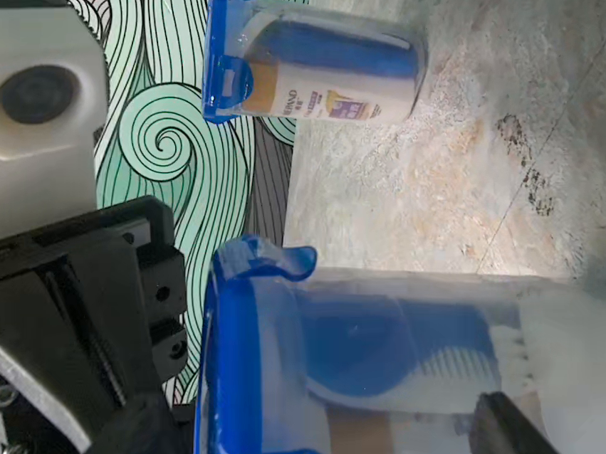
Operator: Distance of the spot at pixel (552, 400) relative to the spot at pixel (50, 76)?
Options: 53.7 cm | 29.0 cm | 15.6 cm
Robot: 15.6 cm
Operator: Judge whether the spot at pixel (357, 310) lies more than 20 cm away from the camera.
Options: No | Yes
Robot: No
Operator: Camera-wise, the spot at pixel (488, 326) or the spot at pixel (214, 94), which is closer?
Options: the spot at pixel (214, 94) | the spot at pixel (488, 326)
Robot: the spot at pixel (488, 326)
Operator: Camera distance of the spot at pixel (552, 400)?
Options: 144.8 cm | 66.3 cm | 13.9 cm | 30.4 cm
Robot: 13.9 cm
